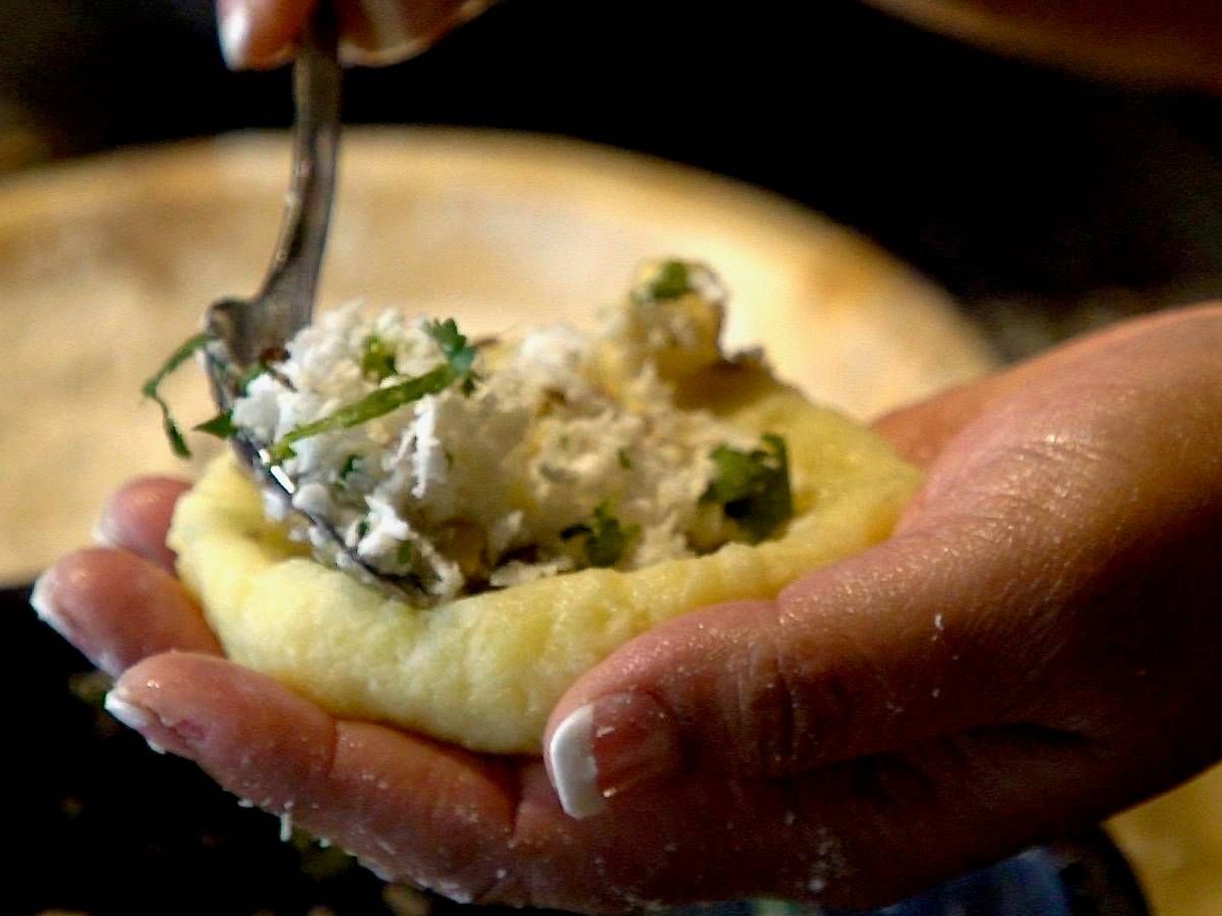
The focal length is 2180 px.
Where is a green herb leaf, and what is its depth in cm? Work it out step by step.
Location: (393, 393)
Edges: (272, 456), (473, 346)
Size in pixels = √((473 - 272)² + (456 - 346)²) = 229 px
True size ≈ 2.9 cm
Distance = focal length × true size / size in pixels = 2180 × 2.9 / 229 = 27.6 cm
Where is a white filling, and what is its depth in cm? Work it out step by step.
Location: (508, 441)
Edges: (248, 437), (754, 437)
Size in pixels = 754 - 248 = 506 px
True size ≈ 6.7 cm
Distance = focal length × true size / size in pixels = 2180 × 6.7 / 506 = 28.9 cm
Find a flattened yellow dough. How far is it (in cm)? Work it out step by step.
Location: (521, 624)
Edges: (225, 648), (915, 486)
Size in pixels = √((915 - 225)² + (648 - 486)²) = 709 px
True size ≈ 9.1 cm
Distance = focal length × true size / size in pixels = 2180 × 9.1 / 709 = 28.0 cm
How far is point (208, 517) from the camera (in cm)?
30.3
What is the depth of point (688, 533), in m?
0.30
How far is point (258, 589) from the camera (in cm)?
28.6
